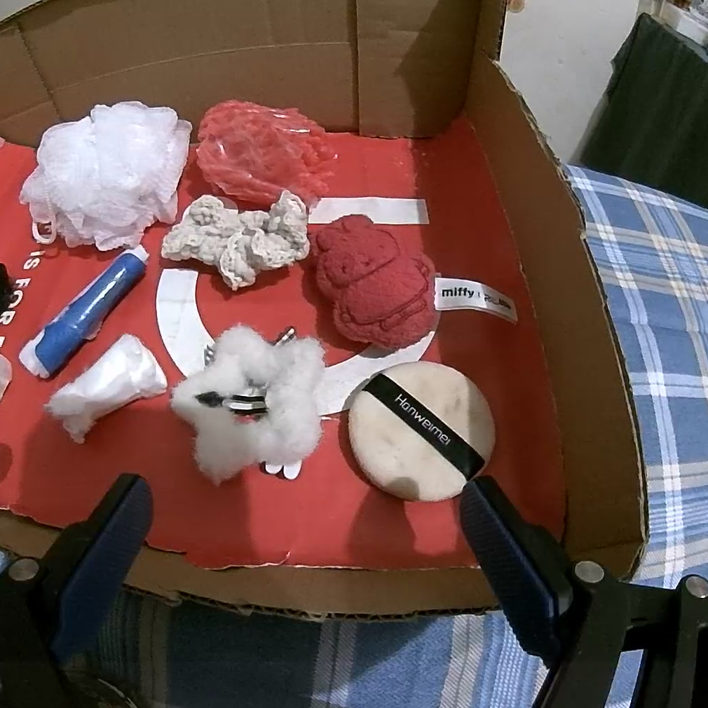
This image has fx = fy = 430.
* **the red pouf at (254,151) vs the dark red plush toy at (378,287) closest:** dark red plush toy
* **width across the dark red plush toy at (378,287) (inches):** 1.7
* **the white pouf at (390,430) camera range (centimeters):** 15.3
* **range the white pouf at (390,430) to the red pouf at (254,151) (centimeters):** 14.8
